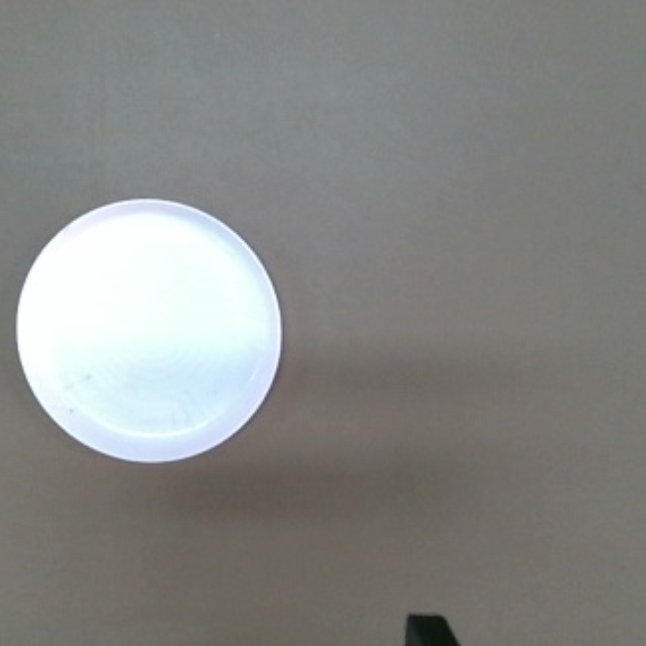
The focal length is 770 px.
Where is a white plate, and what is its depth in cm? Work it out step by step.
Pixel: (146, 311)
Opposite edges: (90, 212), (207, 447)
Size in pixels = sqrt((207 - 90)^2 + (447 - 212)^2) = 263 px
Real size: about 18.4 cm
Distance = focal length * real size / size in pixels = 770 * 18.4 / 263 = 53.9 cm
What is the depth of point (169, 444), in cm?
55.5
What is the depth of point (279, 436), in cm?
56.5
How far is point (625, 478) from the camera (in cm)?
56.3
